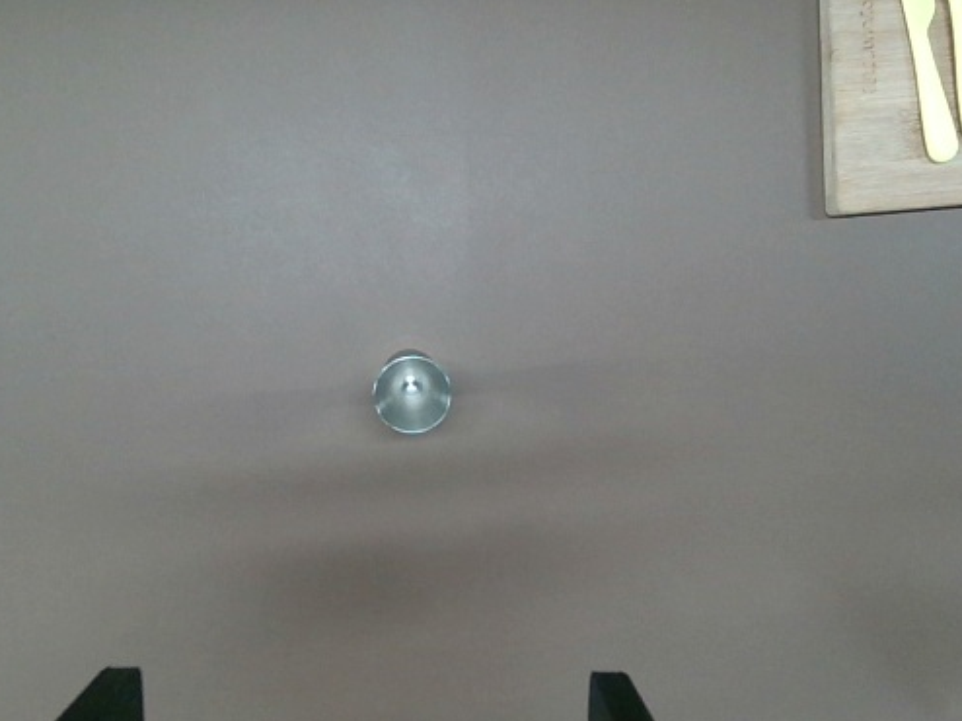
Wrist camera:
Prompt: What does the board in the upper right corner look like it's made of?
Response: Light-coloured wood

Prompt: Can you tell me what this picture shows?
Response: A small shiny metal cup stands on a plain greyish surface, with part of a wooden board holding gold-coloured utensils in the top right corner and two dark gripper fingertips at the bottom edge.

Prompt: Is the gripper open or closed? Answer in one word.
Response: Open

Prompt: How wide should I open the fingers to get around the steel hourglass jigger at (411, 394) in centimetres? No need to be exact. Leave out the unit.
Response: 6

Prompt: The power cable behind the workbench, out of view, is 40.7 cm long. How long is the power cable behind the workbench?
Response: The power cable is 40.7 cm long.

